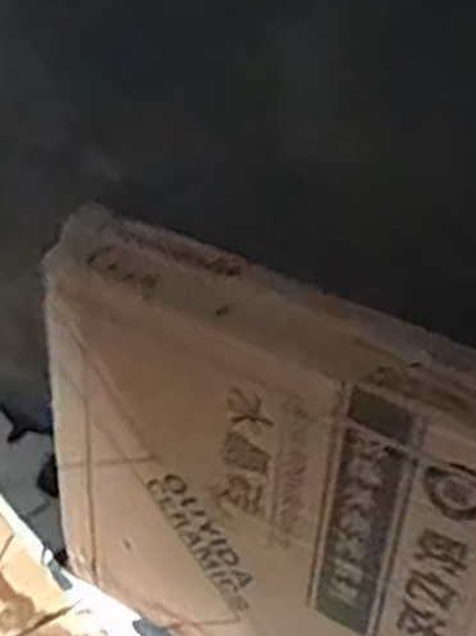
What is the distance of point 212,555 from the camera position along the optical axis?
50.09 inches

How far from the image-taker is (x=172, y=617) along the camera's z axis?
4.662ft

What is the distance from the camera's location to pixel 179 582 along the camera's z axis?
136.8 centimetres

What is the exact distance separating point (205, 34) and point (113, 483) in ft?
2.106

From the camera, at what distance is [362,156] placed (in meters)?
0.915

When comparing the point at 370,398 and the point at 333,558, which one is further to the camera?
the point at 333,558

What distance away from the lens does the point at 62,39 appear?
104.0 cm

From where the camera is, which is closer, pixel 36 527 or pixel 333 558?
pixel 333 558

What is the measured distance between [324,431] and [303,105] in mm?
347

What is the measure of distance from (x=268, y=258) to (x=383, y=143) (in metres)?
0.246

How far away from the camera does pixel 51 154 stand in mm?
1179

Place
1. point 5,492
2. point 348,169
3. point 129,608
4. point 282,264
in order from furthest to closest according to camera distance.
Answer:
1. point 5,492
2. point 129,608
3. point 282,264
4. point 348,169

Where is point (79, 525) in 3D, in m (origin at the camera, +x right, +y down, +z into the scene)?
(-0.227, 0.294, 1.411)

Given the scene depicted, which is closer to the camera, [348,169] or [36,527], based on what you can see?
[348,169]

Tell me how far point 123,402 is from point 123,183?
0.885 ft

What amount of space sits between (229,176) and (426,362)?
0.985 feet

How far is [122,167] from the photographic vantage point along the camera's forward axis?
3.716 ft

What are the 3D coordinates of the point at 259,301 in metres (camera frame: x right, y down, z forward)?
(0.024, -0.019, 1.049)

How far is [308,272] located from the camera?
42.22 inches

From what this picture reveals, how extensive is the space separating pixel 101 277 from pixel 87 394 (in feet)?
0.596

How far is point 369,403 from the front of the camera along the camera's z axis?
971mm

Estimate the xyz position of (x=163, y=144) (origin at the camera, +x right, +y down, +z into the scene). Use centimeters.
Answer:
(-8.5, -19.8, 107.6)

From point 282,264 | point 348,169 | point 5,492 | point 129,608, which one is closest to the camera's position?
point 348,169
